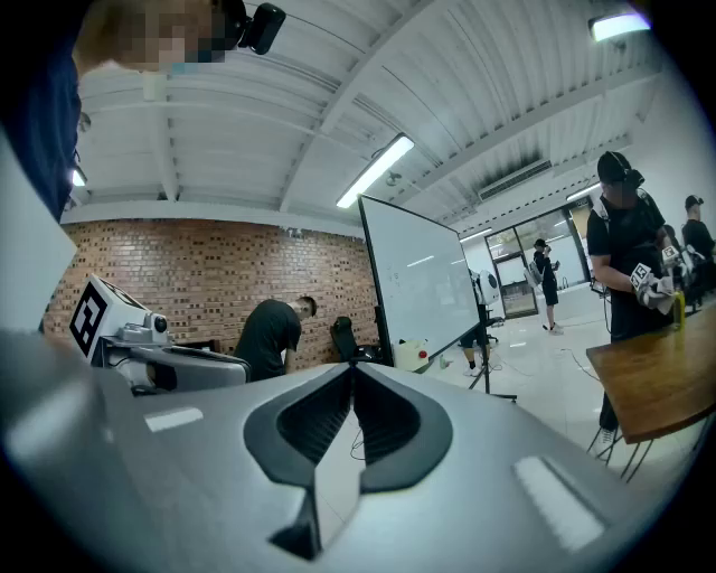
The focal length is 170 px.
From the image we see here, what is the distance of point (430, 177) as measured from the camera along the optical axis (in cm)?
197.1

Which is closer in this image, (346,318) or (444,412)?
(444,412)

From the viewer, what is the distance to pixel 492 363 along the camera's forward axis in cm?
183.1

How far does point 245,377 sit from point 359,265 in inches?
99.82

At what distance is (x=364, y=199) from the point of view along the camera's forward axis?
0.75 meters

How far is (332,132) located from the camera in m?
1.28

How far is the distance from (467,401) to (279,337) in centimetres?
121.3

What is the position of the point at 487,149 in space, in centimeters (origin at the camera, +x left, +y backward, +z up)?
(-146.6, -134.0, 149.7)

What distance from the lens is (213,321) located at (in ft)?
4.35

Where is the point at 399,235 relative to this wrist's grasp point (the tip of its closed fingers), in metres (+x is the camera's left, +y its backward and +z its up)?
(-0.224, -0.733, 0.289)

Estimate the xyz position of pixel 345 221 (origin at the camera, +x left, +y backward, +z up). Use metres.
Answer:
(0.204, -2.682, 0.992)

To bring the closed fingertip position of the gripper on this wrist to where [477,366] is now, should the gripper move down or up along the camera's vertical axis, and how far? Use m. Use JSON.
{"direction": "down", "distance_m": 1.079}

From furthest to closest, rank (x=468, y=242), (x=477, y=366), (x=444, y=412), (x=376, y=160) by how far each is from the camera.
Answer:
(x=468, y=242)
(x=477, y=366)
(x=376, y=160)
(x=444, y=412)

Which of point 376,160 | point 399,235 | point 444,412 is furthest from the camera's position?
point 376,160

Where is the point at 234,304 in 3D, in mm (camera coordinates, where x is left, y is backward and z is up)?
(1244, -1485, -237)

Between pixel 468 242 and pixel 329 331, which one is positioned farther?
pixel 468 242

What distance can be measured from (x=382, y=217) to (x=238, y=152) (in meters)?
1.62

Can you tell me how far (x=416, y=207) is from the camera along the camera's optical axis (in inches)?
109.01

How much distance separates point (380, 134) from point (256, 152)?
1241mm

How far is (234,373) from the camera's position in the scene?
102 millimetres

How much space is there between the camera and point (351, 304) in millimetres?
2348

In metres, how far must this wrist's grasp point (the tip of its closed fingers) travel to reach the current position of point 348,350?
1.89

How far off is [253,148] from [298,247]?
1.23 meters

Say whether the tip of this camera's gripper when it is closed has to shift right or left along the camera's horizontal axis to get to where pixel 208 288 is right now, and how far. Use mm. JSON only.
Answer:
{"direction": "left", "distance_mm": 1474}

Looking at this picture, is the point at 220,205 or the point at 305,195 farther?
the point at 305,195

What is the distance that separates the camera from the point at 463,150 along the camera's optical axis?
1576 millimetres

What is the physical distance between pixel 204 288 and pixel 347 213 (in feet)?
7.26
